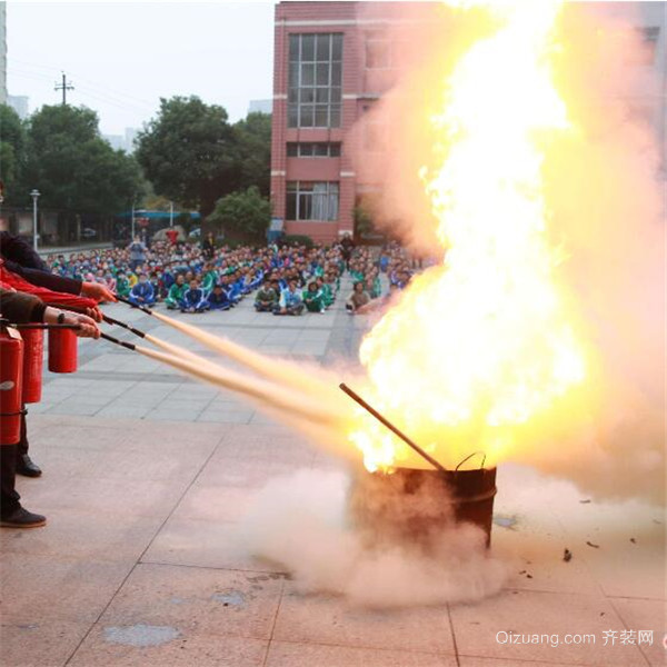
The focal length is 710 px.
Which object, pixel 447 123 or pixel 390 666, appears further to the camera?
pixel 447 123

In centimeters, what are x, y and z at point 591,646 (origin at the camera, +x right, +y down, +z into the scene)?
(131, 159, 359)

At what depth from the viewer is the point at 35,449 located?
20.7 feet

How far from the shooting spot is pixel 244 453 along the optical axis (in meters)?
6.48

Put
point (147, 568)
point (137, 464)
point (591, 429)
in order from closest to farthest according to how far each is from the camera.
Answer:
point (147, 568) < point (591, 429) < point (137, 464)

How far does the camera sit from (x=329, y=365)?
10.9 meters

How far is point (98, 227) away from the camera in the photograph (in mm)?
51781

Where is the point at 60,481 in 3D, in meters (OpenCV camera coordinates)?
(-2.15, 1.17, 5.57)

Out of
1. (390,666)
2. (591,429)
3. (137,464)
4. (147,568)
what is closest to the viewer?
(390,666)

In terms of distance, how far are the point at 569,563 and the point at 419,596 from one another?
3.72 ft

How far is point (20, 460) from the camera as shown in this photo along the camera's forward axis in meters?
5.64

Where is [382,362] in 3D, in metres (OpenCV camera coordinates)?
(0.32, 0.19, 4.57)

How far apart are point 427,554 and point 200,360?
2.51m

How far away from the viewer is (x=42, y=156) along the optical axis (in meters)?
41.5

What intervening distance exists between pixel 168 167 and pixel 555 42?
137 ft

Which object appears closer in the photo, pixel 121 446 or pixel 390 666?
pixel 390 666

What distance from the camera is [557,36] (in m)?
4.53

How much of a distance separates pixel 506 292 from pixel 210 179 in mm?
40881

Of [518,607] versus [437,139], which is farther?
[437,139]

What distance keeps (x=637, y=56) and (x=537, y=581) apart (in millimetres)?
3948

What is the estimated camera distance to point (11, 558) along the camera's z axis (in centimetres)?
431

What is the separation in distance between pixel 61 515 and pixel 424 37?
4315mm

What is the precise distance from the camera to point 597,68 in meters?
4.87
